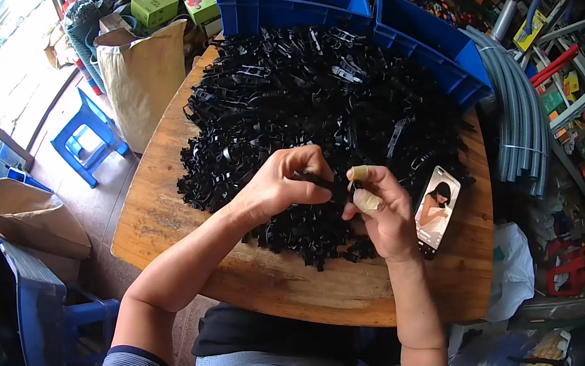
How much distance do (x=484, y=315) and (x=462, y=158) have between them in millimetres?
374

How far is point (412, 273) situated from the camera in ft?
0.787

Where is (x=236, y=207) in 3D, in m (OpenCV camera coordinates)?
(-0.059, 0.026, 0.238)

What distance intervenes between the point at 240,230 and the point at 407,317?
10.29 inches

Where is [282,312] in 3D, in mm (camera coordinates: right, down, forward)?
(-16, 185, 293)

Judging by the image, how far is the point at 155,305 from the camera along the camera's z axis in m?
0.215

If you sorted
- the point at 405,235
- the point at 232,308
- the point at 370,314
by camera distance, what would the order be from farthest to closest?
the point at 232,308 → the point at 370,314 → the point at 405,235

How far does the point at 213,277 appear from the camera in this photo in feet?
0.973

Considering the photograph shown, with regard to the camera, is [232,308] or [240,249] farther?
[232,308]

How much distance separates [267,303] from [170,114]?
364 mm

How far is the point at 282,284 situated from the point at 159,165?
0.275m

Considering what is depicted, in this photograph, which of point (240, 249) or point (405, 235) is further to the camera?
point (240, 249)

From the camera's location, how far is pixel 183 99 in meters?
0.389

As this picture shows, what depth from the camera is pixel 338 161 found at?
366mm

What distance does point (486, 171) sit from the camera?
431mm

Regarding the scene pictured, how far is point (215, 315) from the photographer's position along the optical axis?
0.369m

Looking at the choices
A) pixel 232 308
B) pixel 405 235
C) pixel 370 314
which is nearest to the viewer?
pixel 405 235

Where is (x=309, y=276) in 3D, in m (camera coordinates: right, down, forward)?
(0.024, 0.135, 0.317)

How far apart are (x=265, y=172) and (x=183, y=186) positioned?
0.172 meters

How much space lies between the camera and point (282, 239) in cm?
32.4

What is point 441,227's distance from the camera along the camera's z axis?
1.123ft

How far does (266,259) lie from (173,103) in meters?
0.333
